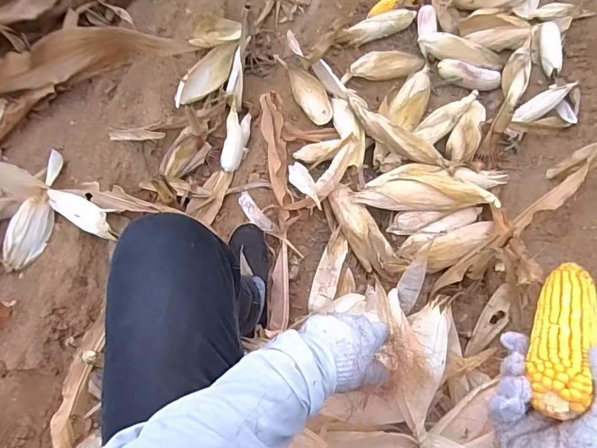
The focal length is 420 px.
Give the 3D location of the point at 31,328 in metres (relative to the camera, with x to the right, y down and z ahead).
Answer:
(-0.517, 0.202, 0.812)

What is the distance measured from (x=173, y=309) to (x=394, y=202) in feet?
2.041

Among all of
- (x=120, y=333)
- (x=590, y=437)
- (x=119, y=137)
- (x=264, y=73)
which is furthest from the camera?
(x=264, y=73)

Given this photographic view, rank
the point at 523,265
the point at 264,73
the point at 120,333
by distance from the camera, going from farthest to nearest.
the point at 264,73 > the point at 523,265 > the point at 120,333

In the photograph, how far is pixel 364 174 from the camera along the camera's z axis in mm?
1055

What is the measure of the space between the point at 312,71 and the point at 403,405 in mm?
838

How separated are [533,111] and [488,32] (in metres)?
0.288

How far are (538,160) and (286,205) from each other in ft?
2.150

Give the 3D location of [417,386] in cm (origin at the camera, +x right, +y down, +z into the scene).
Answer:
(19.6, 26.8, 69.4)

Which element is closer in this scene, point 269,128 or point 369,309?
point 369,309

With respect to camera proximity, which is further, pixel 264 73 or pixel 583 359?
pixel 264 73

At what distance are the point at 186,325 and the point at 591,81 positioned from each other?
125.0 centimetres

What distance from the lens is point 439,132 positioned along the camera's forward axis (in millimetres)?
1042

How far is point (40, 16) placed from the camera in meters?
1.089

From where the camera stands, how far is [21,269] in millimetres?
898

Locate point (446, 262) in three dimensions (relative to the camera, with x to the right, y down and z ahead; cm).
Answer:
(32.2, 8.3, 91.1)

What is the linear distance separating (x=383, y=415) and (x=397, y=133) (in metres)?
0.605

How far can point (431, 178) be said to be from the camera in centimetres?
91.5

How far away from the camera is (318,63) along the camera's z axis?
111.0 centimetres

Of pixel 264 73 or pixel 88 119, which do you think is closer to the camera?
pixel 88 119

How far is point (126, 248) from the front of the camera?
44.7 centimetres

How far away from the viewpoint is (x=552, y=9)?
1.242 metres

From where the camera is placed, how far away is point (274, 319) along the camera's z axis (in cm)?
88.3
